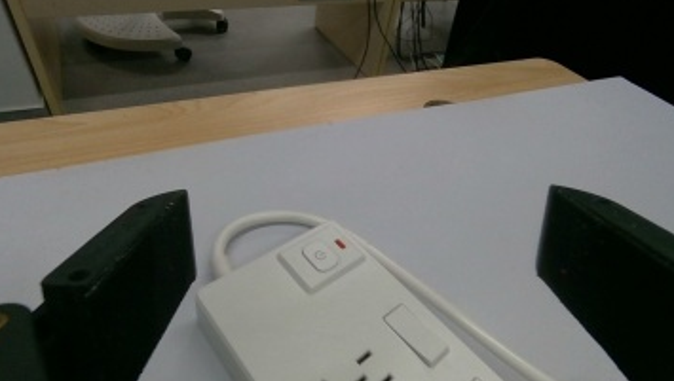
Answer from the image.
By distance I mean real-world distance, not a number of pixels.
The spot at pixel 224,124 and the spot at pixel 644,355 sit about 337 mm from each other.
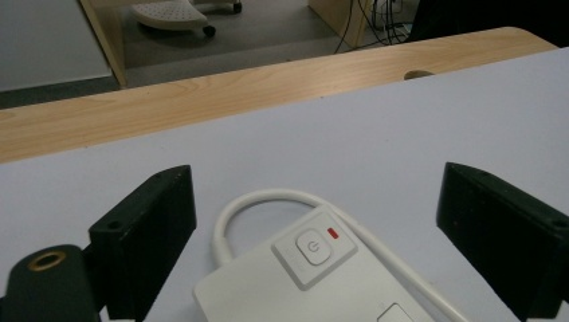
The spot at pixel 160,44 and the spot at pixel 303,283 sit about 1703 mm from each other.
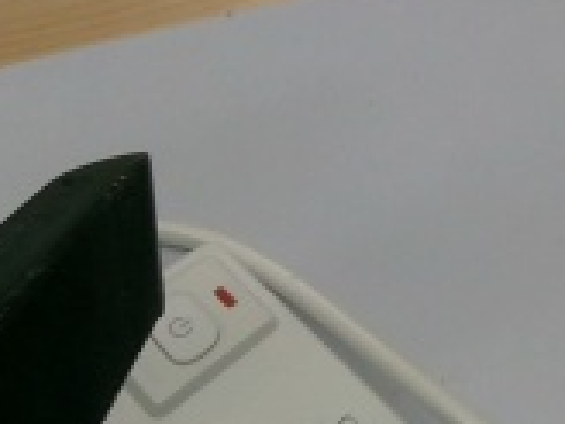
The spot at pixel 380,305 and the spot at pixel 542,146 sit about 99 mm from each other.
